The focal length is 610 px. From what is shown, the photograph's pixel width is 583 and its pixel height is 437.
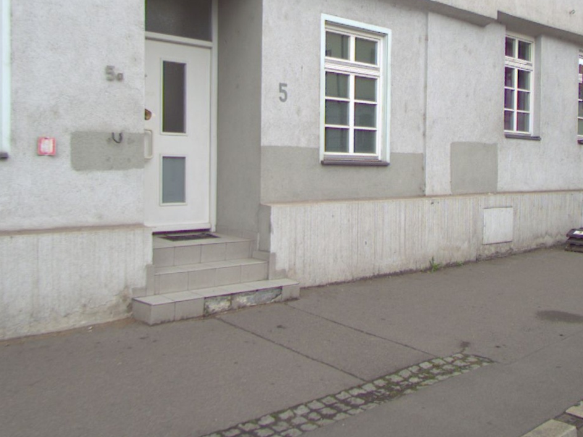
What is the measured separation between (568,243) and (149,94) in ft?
24.8

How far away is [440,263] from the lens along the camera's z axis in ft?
27.1

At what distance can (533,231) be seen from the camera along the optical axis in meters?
9.99

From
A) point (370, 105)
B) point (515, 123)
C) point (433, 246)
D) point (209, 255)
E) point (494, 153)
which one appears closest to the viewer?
point (209, 255)

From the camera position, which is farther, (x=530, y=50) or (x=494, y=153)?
(x=530, y=50)

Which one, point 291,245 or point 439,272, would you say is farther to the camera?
point 439,272

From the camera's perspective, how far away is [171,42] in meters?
6.86

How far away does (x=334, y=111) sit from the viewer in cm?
739

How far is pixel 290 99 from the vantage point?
6.82 metres

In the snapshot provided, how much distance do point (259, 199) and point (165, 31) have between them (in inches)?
82.1

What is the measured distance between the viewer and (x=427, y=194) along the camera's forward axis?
8220mm

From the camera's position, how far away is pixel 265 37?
6539mm

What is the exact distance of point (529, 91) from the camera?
10311 mm

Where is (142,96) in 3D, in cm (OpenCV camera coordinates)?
(-140, -110, 569)

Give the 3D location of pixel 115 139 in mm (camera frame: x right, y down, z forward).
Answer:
(-1590, -686, 5540)

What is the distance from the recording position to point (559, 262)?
873 centimetres

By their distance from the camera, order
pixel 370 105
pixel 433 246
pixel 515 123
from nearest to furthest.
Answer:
pixel 370 105
pixel 433 246
pixel 515 123

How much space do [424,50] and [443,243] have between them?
2.54 m

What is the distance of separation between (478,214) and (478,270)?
1.08 metres

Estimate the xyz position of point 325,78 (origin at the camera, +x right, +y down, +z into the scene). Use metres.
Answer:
(0.41, -1.60, 7.18)

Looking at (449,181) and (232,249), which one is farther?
(449,181)

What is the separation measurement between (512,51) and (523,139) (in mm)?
1368

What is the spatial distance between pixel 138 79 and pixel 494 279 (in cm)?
471
